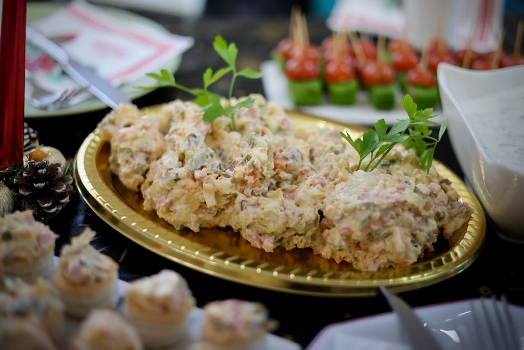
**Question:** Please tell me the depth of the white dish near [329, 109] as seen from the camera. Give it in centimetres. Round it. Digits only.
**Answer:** 90

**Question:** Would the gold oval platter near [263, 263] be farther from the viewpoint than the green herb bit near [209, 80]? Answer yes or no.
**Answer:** No

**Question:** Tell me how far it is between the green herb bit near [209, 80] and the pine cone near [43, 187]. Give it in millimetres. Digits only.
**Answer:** 171

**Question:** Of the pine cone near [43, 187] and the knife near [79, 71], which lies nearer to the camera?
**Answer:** pine cone

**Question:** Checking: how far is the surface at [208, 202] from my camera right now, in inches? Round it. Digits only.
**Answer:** 24

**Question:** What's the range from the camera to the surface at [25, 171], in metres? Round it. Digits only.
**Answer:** 0.62

